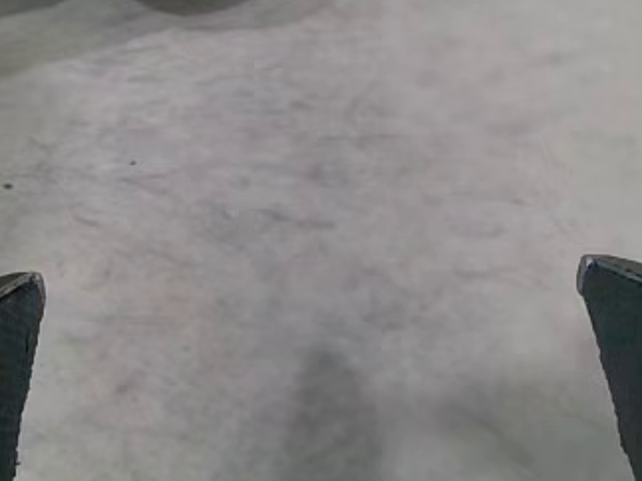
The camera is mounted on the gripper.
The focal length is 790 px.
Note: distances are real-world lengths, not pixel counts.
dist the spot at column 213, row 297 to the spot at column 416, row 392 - 6.5 cm
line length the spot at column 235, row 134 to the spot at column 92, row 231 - 6.2 cm
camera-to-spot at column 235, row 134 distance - 27.5 cm
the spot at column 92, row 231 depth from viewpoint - 25.0 cm
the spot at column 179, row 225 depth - 24.9 cm
